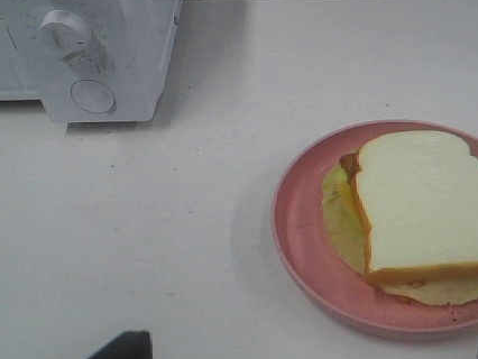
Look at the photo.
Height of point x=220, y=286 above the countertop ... 0.0in
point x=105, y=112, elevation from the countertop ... 1.2in
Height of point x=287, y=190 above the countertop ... 0.8in
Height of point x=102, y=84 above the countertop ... 2.4in
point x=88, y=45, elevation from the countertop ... 4.2in
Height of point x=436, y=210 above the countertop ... 2.1in
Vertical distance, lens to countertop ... 14.0in
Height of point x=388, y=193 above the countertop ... 2.1in
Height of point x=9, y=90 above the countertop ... 2.1in
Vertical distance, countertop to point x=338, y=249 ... 0.6in
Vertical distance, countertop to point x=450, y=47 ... 0.0in
